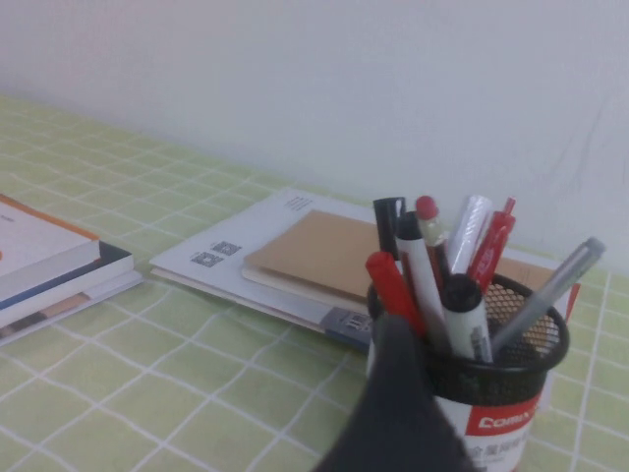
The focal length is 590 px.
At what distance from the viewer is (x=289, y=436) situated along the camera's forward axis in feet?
1.077

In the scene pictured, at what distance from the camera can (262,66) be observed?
26.51 inches

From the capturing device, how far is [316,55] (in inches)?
24.97

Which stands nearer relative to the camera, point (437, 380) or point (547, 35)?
point (437, 380)

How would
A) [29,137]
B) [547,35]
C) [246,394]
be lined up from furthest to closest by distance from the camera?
[29,137] → [547,35] → [246,394]

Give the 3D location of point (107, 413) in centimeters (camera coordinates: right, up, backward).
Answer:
(-11.1, -9.5, -33.3)

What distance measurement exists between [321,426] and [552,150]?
363 mm

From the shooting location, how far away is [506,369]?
0.250 metres

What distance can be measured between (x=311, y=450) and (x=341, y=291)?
12.0cm

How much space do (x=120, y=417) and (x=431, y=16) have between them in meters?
0.444

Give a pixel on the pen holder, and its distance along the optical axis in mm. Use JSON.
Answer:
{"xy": [487, 390], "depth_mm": 251}

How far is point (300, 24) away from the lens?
630 mm

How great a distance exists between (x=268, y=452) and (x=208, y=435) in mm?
34

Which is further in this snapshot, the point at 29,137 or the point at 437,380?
the point at 29,137

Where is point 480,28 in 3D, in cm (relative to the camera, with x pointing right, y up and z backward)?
(15.8, 19.6, -54.4)

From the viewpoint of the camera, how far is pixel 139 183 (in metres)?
0.641

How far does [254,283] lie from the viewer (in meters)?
0.432

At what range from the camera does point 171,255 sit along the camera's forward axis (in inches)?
18.26
